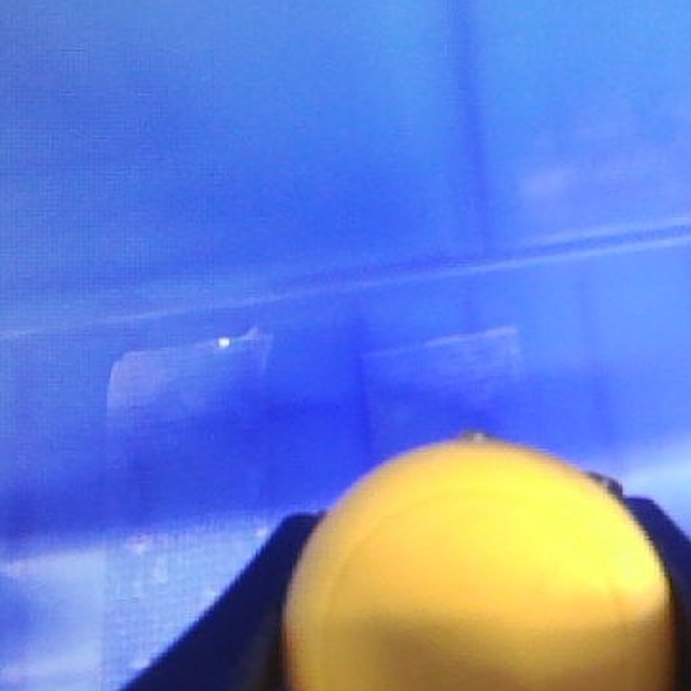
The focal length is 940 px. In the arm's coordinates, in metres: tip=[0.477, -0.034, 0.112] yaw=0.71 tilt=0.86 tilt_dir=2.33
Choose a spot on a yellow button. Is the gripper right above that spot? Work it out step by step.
Yellow button: at (481, 623)
Where the gripper would land: (476, 583)
Offset right in the image: about 0.002 m
Offset up in the image: about -0.010 m
Image right, in the arm's axes = (cos(yaw), sin(yaw)) = (cos(0.71), sin(0.71)) = (0.758, 0.652)
Image up, in the arm's axes = (-sin(yaw), cos(yaw)) = (-0.652, 0.758)
Move = offset right * image right + offset up * image up = 0.002 * (0.758, 0.652) + (-0.010) * (-0.652, 0.758) = (0.008, -0.006) m
Target = tip + move = (0.477, -0.034) + (0.008, -0.006) = (0.485, -0.040) m
Length of the move = sqrt(0.008^2 + (-0.006)^2) = 0.010 m
Lined up (within 0.02 m)? 0.010 < 0.02, so yes
